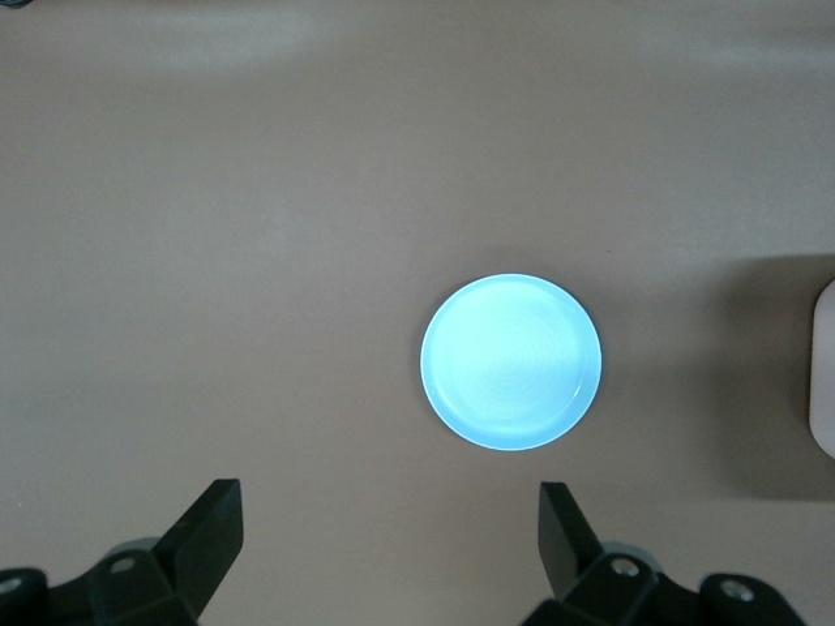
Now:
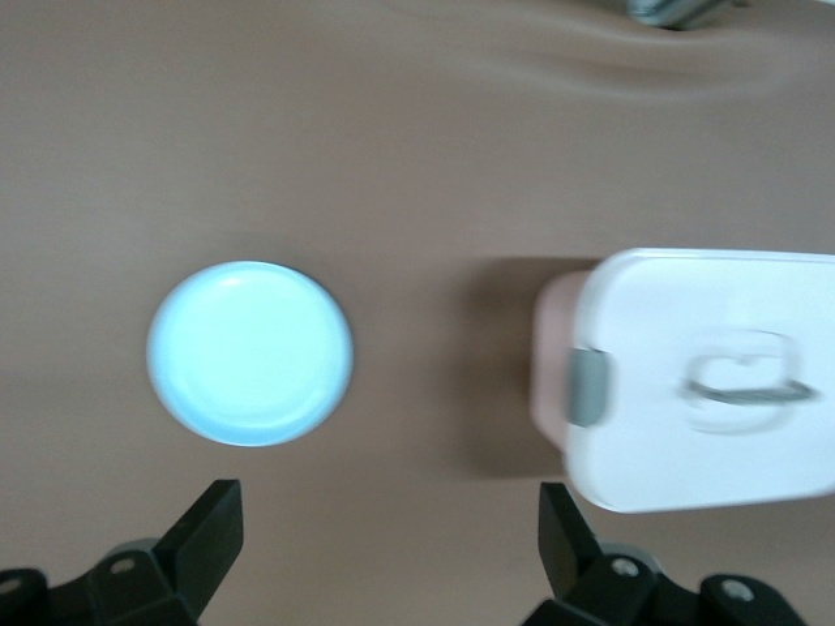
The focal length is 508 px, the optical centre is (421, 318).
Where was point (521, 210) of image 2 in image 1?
[789, 203]
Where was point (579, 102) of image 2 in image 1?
out of view
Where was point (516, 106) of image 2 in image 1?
[782, 89]
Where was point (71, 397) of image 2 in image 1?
[351, 400]
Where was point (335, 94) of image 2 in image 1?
[583, 105]
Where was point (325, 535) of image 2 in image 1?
hidden
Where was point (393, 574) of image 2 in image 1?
hidden
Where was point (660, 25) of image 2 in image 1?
out of view
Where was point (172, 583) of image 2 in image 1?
on the gripper
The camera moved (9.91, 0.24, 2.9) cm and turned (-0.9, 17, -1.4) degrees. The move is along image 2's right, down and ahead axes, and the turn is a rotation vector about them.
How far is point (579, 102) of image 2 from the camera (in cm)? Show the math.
In image 1: out of view, so can't triangulate
Estimated depth ≈ 55.2 cm
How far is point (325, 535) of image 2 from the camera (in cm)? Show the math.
In image 1: hidden, so can't triangulate
Estimated depth ≈ 55.1 cm
